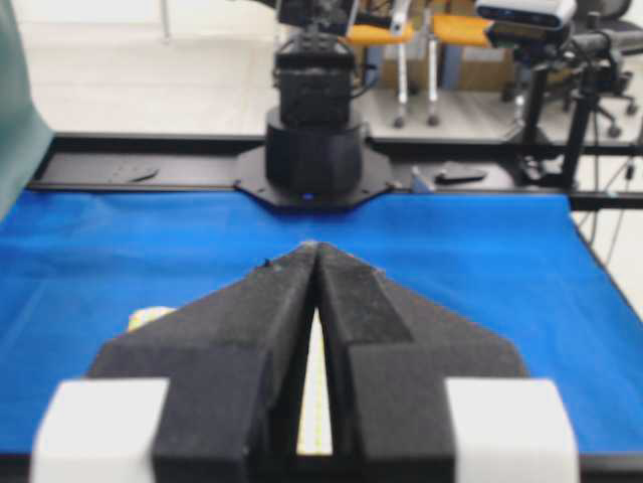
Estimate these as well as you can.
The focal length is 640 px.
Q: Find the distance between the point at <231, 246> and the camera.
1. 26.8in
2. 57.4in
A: 1
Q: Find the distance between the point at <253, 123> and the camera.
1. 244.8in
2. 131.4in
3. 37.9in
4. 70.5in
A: 2
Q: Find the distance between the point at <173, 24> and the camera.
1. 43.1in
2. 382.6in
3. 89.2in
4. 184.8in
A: 4
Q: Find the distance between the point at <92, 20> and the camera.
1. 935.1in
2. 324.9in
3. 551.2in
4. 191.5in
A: 4
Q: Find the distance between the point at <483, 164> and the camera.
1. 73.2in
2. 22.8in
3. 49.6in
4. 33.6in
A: 4
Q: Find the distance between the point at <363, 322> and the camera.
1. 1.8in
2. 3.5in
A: 2
